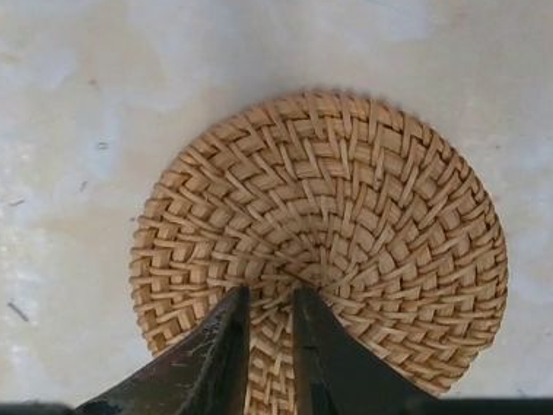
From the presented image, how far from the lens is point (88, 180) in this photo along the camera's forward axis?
0.152 meters

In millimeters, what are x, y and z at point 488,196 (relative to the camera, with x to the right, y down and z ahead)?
(54, -3, 144)

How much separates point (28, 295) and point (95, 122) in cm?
5.5

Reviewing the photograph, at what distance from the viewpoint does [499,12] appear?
0.136 meters

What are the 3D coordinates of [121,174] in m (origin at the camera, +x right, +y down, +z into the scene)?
(-0.041, -0.009, 0.152)

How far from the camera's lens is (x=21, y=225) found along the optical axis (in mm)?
157

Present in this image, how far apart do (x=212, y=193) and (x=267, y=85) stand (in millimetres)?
30

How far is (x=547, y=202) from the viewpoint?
5.78 inches

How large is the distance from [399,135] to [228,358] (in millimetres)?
72

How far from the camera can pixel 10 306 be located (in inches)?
6.44

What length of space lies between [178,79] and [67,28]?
0.098ft

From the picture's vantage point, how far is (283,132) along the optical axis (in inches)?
5.51

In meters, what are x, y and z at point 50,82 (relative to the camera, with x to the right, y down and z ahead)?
(-0.057, -0.032, 0.147)

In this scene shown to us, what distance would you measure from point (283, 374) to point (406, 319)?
0.121 ft

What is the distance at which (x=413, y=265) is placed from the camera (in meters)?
0.146

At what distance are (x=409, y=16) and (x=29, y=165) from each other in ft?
0.342

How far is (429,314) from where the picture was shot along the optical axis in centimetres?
15.0

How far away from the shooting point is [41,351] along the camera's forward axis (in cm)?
16.7
